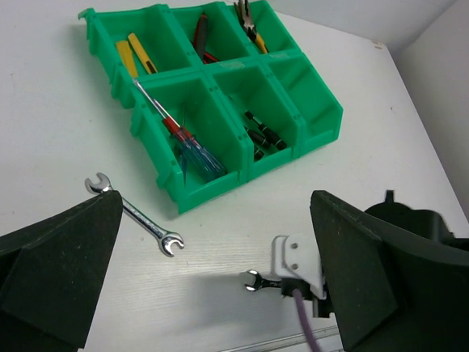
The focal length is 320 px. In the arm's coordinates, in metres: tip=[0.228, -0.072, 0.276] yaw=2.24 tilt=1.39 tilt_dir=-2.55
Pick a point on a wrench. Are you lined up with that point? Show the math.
Wrench: at (165, 238)
Where the gripper would land if lowered straight down: (131, 278)
Error right in the image ≈ 0.037 m
Error up in the image ≈ 0.053 m
Image right, in the arm's axes = (cos(yaw), sin(yaw)) = (cos(2.24), sin(2.24)) = (-0.620, 0.784)
Image up, in the arm's axes = (-sin(yaw), cos(yaw)) = (-0.784, -0.620)
Move = error right * image right + error up * image up = 0.037 * (-0.620, 0.784) + 0.053 * (-0.784, -0.620) = (-0.064, -0.004) m
Target = tip + move = (0.228, -0.072) + (-0.064, -0.004) = (0.164, -0.076) m
Distance to move = sqrt((-0.064)^2 + (-0.004)^2) = 0.064 m
Lined up (within 0.02 m)? 0.064 >= 0.02, so no
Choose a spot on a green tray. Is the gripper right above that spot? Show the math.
Green tray: at (278, 85)
Where the gripper would land if lowered straight down: (131, 278)
Error right in the image ≈ 0.191 m
Error up in the image ≈ 0.311 m
Image right, in the arm's axes = (cos(yaw), sin(yaw)) = (cos(2.24), sin(2.24)) = (-0.620, 0.784)
Image up, in the arm's axes = (-sin(yaw), cos(yaw)) = (-0.784, -0.620)
Move = error right * image right + error up * image up = 0.191 * (-0.620, 0.784) + 0.311 * (-0.784, -0.620) = (-0.362, -0.043) m
Target = tip + move = (0.228, -0.072) + (-0.362, -0.043) = (-0.134, -0.115) m
Distance to move = sqrt((-0.362)^2 + (-0.043)^2) = 0.365 m
Lined up (within 0.02 m)? 0.365 >= 0.02, so no
